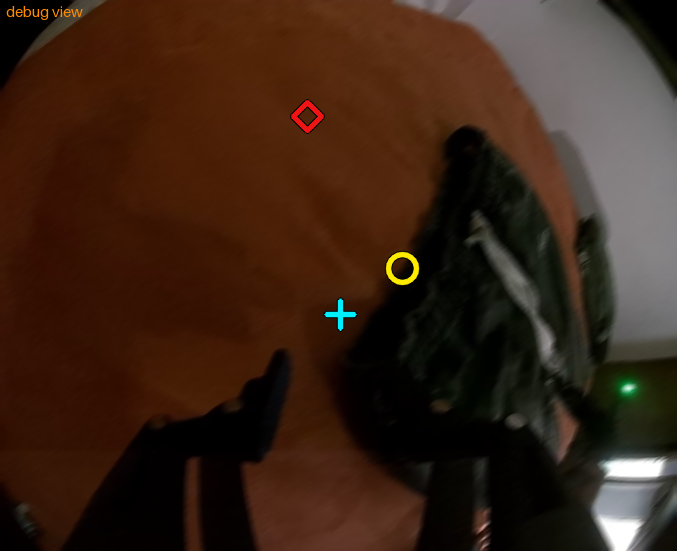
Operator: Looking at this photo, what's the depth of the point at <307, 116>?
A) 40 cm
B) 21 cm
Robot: B
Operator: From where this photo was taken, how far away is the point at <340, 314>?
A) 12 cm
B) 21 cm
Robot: B
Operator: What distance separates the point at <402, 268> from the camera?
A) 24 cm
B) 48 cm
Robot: A
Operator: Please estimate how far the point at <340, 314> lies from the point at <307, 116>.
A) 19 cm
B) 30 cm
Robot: A
